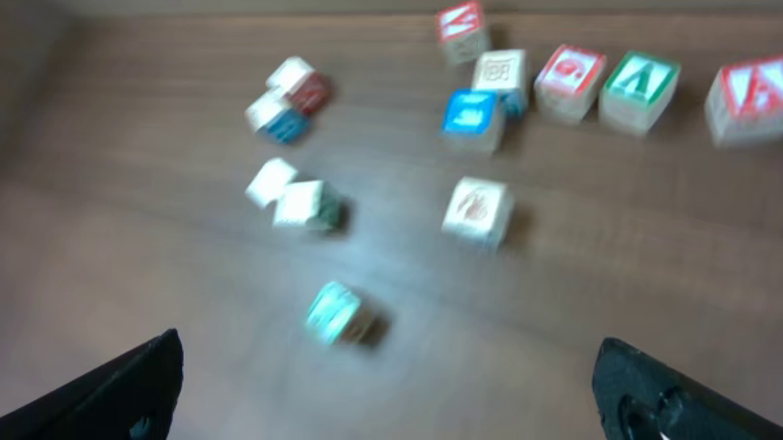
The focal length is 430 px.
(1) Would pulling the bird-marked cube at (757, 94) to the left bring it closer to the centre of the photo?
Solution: yes
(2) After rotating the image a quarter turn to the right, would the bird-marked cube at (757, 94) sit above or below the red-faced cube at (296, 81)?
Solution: below
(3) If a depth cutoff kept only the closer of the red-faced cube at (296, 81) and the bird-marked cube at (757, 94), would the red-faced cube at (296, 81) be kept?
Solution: no
